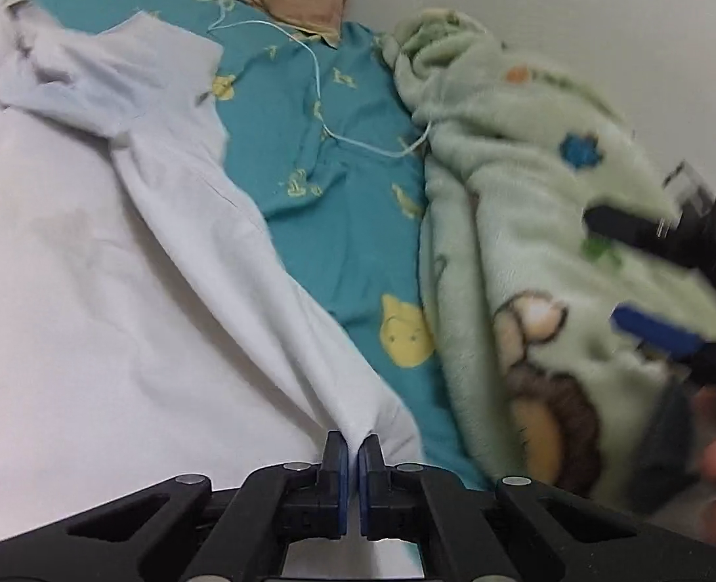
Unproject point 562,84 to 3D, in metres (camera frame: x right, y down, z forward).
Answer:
(0.273, -0.281, 0.577)

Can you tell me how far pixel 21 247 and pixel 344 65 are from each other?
72.5 centimetres

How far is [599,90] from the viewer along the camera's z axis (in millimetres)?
586

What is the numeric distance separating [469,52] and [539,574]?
0.76 metres

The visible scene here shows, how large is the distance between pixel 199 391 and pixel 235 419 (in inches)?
0.93

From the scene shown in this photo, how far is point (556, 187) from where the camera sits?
432 millimetres

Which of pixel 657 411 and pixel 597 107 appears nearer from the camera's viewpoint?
pixel 657 411

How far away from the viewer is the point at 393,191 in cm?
58.3

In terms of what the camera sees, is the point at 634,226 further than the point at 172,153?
No

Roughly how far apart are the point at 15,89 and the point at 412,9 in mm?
1335

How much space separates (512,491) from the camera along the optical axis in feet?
0.28

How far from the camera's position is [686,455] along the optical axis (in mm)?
247

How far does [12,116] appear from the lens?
0.32m

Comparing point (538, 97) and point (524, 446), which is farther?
point (538, 97)

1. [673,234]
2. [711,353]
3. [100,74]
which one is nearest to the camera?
[673,234]

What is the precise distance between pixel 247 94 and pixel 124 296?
0.40 m

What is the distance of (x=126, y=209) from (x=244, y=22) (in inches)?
23.52

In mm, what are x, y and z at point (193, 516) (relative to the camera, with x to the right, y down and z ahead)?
(-31, 42, 81)

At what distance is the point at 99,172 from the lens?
0.33 m

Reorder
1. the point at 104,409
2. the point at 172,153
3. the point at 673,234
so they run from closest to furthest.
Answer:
the point at 673,234 < the point at 104,409 < the point at 172,153

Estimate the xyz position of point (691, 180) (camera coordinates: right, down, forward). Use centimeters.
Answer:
(56.6, -20.1, 68.0)

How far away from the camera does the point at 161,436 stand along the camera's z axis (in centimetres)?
21.2

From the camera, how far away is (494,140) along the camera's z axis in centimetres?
55.4
